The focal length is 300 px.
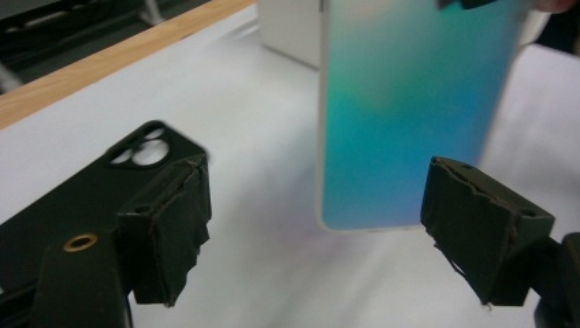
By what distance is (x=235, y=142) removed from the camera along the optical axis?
0.28 m

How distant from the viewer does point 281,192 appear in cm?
24.7

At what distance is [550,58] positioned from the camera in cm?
37.2

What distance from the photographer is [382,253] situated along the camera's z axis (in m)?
0.21

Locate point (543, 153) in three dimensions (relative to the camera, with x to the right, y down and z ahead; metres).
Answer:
(0.239, -0.009, 0.275)

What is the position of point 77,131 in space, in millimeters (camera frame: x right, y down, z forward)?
(-207, -31, 288)

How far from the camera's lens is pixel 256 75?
346mm

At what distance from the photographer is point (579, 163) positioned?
0.882 feet

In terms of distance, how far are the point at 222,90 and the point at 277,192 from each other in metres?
0.15

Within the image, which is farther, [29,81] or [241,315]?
[29,81]

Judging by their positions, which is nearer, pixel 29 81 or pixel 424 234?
pixel 424 234

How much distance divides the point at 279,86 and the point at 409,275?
0.23 meters

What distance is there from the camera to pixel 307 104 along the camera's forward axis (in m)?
0.32

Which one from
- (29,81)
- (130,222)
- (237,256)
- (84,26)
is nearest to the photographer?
(130,222)

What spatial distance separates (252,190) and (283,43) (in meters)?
0.20

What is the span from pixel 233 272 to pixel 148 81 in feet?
0.81

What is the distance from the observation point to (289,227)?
0.744 ft
